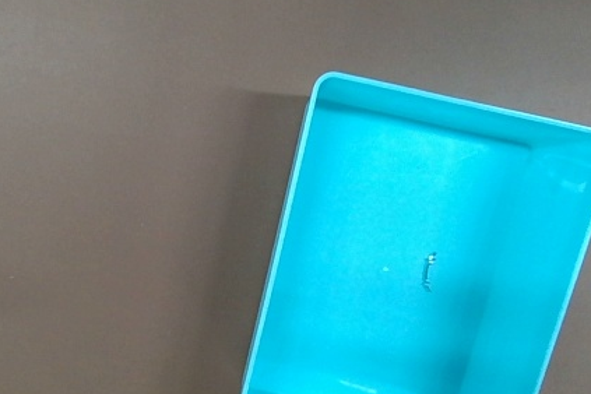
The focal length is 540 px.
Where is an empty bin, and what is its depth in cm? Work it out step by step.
Pixel: (551, 340)
Endpoints: (273, 256), (561, 323)
Span in pixels = √((561 - 273)² + (323 - 256)²) = 296 px
Physical span ≈ 25.4 cm
Distance from the camera = focal length · physical span / span in pixels = 540 · 25.4 / 296 = 46.3 cm
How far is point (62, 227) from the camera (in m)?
0.537
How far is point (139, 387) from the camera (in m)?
0.562
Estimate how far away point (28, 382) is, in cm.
56.4
